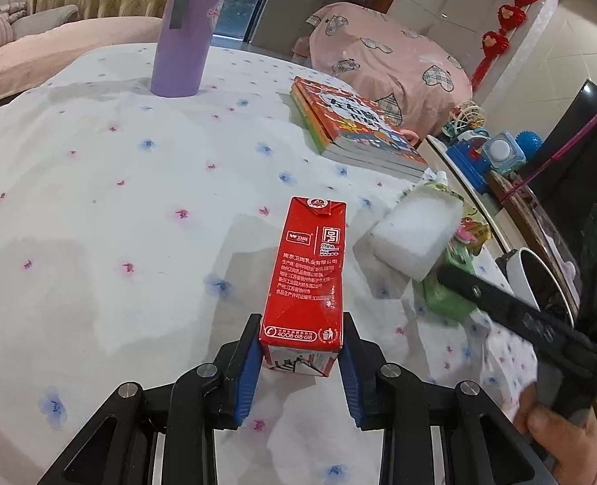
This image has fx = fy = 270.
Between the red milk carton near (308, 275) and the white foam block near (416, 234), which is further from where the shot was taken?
The white foam block

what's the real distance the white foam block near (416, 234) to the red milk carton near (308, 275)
4.1 inches

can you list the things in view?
there's a red carton, a white block, a small green item, some books, a purple cylinder, a patterned tablecloth, a pink cover with hearts, a hand and a black gripper.

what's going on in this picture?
a black and blue gripper is positioned around a red carton on a table covered with a white speckled cloth, with other household items around it.

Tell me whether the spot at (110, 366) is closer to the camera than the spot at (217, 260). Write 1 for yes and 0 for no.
1

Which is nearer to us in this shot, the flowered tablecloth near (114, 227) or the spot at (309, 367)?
The spot at (309, 367)

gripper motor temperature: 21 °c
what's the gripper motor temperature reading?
21 °c

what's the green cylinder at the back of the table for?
it's actually purple, not green

